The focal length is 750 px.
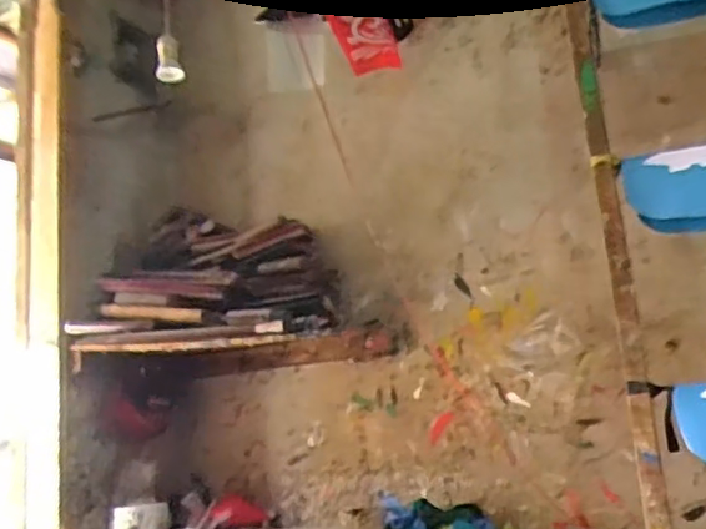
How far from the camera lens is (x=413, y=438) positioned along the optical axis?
1388mm

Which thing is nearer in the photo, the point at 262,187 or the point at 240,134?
the point at 262,187

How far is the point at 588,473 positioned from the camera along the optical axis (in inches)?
48.47

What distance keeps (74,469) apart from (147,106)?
0.910 m

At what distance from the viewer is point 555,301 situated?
4.234 feet

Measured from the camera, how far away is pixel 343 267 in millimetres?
1497

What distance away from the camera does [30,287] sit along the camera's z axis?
1.488 meters

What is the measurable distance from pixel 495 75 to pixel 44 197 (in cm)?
94.0

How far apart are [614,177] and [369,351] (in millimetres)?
572

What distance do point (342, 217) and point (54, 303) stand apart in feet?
1.976

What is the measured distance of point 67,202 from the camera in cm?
157.2

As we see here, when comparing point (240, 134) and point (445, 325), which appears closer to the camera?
point (445, 325)

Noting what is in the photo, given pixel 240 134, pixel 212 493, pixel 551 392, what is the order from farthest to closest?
pixel 240 134 > pixel 212 493 > pixel 551 392

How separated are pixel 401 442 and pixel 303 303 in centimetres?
33.4

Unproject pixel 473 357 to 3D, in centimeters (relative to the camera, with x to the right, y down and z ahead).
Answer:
(21.5, 16.6, 134.3)

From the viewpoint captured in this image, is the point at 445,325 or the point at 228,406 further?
the point at 228,406

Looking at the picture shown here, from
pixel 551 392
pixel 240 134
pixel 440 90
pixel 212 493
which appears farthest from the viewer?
pixel 240 134

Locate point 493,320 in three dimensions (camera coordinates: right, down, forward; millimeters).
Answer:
(252, 100, 1345)

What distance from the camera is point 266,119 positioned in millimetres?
1613

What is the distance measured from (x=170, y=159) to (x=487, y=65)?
2.987 feet

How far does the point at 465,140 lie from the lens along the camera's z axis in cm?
144.7

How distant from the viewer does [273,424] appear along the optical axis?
1518mm

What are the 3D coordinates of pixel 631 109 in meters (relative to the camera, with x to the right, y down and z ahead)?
(0.468, -0.260, 1.258)
